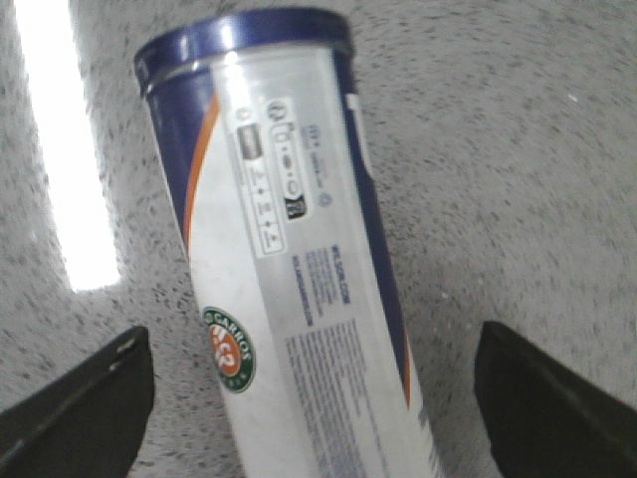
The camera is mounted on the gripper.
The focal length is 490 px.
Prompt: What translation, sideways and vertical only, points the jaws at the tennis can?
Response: 0.017 m left, 0.061 m up

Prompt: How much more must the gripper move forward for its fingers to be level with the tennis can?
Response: 0.010 m

